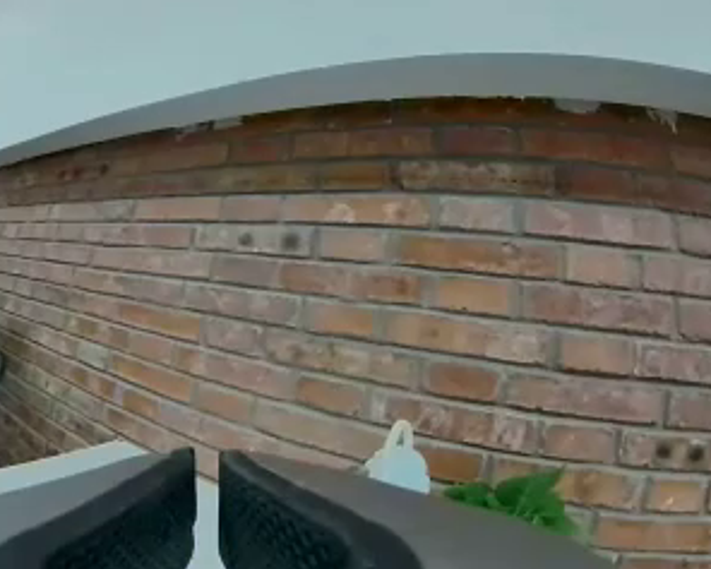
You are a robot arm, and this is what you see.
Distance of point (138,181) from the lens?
72.5 centimeters.
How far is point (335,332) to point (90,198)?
73.6 centimeters.
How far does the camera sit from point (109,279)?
69.9 centimeters.
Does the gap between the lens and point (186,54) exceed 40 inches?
No.
